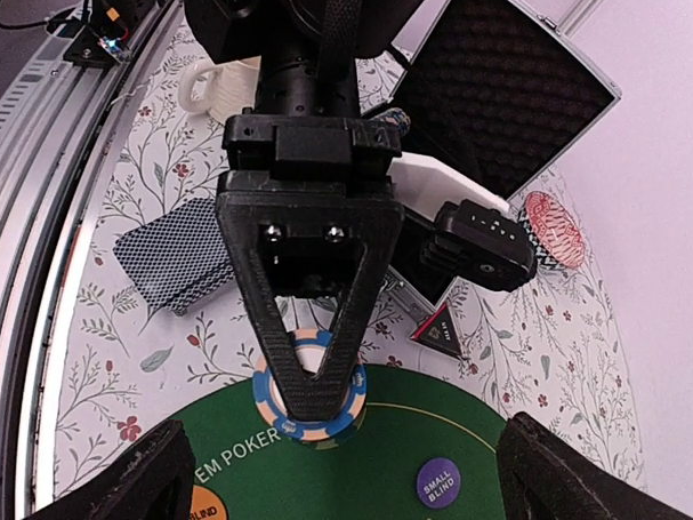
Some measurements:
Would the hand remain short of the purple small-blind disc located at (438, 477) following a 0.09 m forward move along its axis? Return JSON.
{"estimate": true}
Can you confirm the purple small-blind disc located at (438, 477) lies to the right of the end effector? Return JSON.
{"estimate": true}
